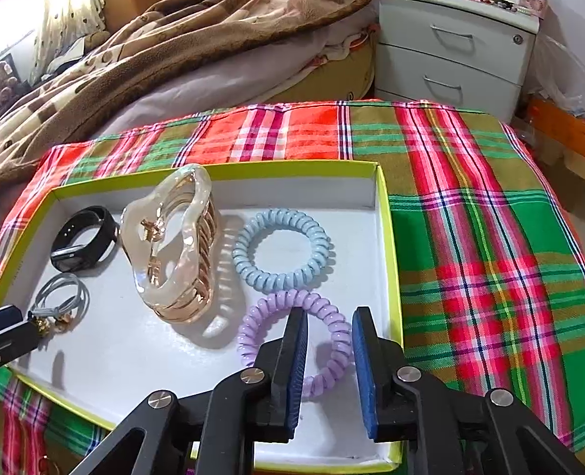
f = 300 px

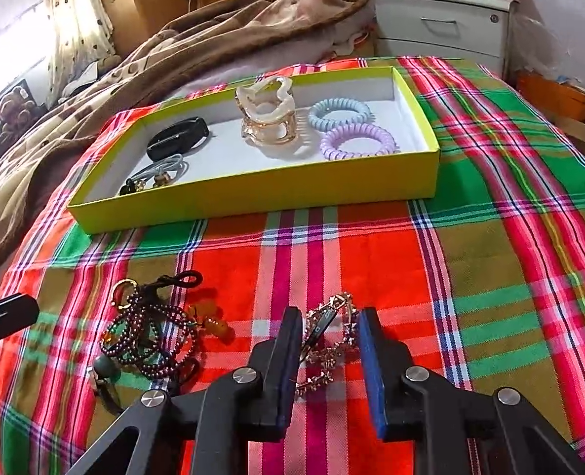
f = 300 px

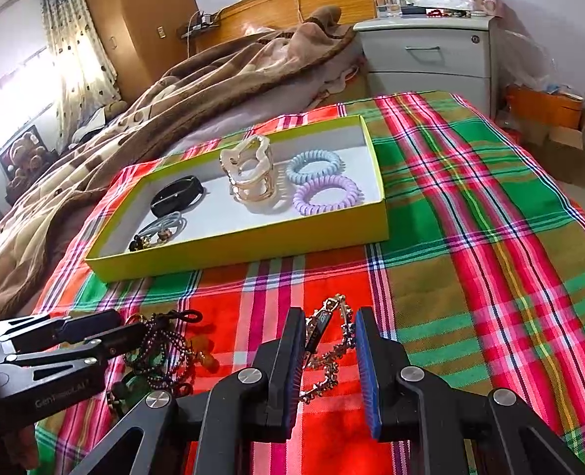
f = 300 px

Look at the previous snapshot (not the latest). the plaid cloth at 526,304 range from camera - 110 millimeters
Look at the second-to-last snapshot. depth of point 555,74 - 613 millimeters
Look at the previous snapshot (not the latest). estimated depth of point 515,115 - 205 millimeters
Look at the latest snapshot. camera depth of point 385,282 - 174 millimeters
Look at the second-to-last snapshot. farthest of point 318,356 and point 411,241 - point 411,241
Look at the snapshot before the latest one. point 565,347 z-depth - 90 millimeters
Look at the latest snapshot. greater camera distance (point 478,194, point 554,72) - point 554,72
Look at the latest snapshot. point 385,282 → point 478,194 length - 109 millimeters
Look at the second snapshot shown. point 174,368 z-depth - 130 millimeters
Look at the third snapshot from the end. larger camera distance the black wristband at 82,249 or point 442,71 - point 442,71
